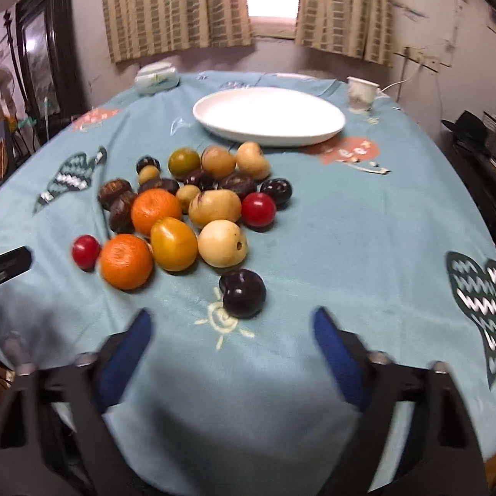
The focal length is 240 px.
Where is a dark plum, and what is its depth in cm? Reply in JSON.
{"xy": [242, 292], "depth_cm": 15.3}
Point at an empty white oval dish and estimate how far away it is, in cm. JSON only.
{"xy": [267, 116], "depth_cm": 37.4}
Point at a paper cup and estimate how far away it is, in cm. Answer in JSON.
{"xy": [361, 93], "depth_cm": 37.0}
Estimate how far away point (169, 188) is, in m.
0.23
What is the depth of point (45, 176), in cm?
31.7
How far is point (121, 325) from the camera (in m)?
0.16
